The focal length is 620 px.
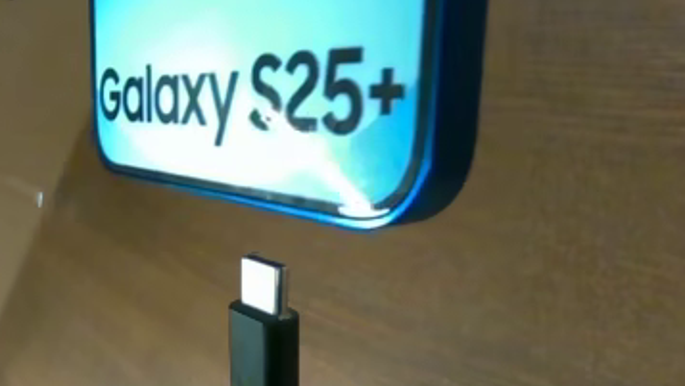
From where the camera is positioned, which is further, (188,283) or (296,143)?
(188,283)

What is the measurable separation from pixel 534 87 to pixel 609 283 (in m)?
0.132

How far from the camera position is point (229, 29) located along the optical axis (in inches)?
3.14

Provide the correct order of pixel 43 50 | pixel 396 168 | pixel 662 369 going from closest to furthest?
pixel 396 168
pixel 662 369
pixel 43 50

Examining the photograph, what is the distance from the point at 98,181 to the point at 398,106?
0.746m

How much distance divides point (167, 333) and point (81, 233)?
251 mm

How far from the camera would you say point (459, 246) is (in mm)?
383

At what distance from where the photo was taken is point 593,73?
1.222ft

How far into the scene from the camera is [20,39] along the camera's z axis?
75.3cm

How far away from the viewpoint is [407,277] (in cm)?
39.8

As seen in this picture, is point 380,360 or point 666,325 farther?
point 380,360

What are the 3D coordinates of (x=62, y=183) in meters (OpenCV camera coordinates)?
(-0.383, -0.014, 0.816)

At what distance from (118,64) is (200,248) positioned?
466 mm

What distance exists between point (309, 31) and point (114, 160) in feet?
0.167

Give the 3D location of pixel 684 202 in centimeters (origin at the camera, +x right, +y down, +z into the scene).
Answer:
(16.1, 0.5, 31.4)

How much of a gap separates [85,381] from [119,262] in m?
0.126

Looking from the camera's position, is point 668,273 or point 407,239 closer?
point 668,273

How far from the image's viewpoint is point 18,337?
2.402ft

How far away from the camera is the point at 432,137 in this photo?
6.1cm

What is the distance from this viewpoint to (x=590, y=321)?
12.52 inches

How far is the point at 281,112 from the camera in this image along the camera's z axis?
0.074 meters

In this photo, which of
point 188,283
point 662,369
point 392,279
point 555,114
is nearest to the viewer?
point 662,369

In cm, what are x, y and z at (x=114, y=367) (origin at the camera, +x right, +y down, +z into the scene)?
(-22.0, 16.8, 57.1)
